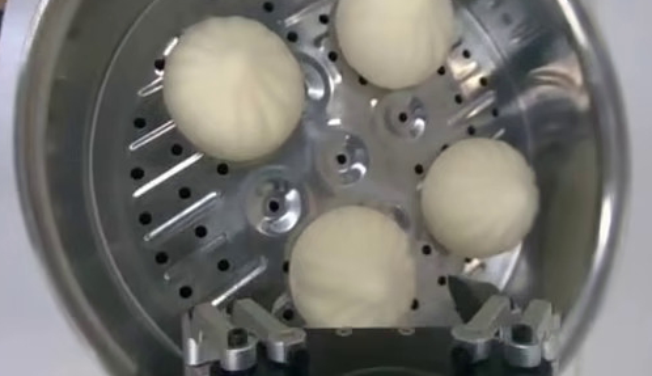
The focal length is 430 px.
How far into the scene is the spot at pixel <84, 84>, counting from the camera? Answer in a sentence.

The camera is 0.215 m from the spot at pixel <84, 84>.

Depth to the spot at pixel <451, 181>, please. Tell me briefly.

Looks like 0.256 m.

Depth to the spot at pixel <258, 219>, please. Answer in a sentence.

The camera is 0.256 m from the spot at pixel <258, 219>.

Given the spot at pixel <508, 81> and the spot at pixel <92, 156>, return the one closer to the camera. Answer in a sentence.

That's the spot at pixel <92, 156>.

